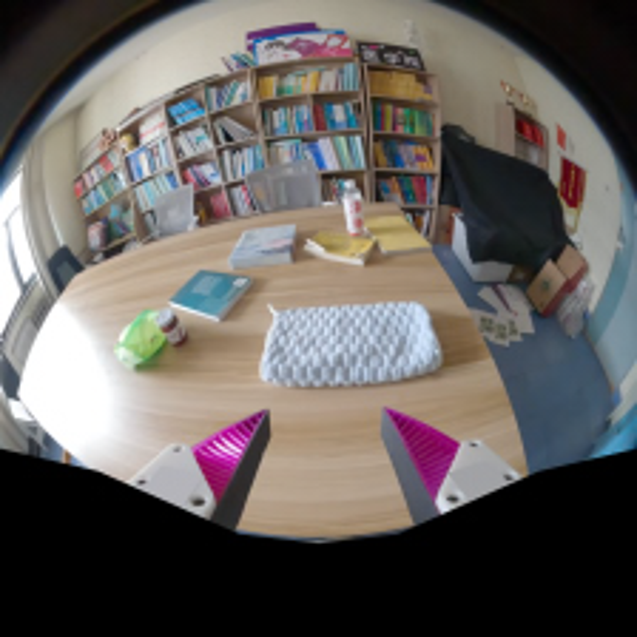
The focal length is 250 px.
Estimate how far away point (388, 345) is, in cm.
47.5
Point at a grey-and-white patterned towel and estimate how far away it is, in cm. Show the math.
Location: (351, 345)
Edges: (264, 349), (437, 340)
Size in pixels = √((437 - 264)² + (349 - 340)²) = 173 px
True size ≈ 34.5 cm
Depth = focal length · true size / size in pixels = 250 · 34.5 / 173 = 49.9 cm
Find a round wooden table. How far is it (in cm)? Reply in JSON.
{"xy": [172, 399], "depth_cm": 46.7}
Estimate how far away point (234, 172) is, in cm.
175.3
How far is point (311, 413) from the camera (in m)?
0.43
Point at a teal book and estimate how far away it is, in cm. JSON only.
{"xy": [209, 294], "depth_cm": 69.2}
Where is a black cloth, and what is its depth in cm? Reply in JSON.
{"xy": [499, 206], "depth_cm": 136.5}
